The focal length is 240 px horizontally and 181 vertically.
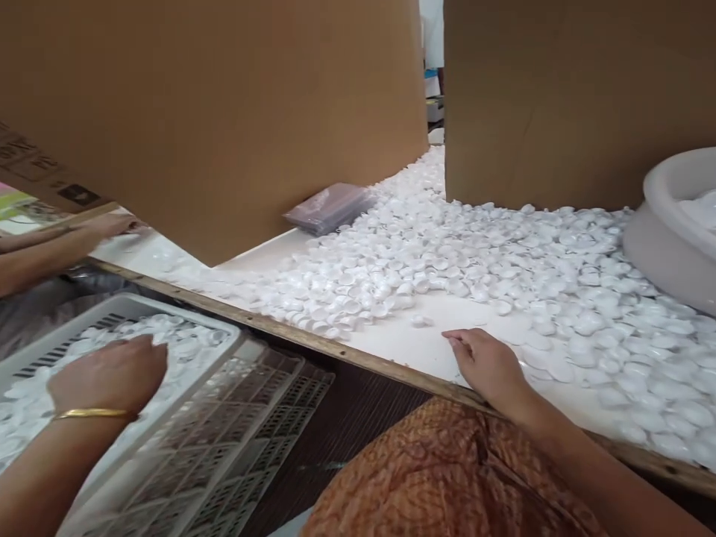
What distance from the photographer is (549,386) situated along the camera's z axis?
271 mm

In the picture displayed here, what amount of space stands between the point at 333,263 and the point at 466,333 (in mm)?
328

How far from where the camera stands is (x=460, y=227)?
472 millimetres

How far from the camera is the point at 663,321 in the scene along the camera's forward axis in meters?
0.262

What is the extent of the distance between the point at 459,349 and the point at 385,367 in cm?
10.7

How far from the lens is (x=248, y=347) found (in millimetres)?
586

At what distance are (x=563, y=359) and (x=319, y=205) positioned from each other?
0.625 m

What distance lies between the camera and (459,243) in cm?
46.1

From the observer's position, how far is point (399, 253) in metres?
0.463

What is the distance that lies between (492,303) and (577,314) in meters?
0.124

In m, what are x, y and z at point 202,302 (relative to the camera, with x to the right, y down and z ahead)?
(-0.294, 0.086, 0.524)

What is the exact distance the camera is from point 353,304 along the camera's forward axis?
1.409ft

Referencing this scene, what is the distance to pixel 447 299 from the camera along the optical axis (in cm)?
40.6

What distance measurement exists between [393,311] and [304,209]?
15.51 inches

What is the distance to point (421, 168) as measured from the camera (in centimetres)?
82.8

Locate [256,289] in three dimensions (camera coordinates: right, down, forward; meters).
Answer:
(-0.200, 0.056, 0.530)

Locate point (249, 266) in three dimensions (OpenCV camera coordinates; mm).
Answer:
(-238, -8, 591)

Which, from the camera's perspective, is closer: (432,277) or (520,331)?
(520,331)

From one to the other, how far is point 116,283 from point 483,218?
1.182 meters
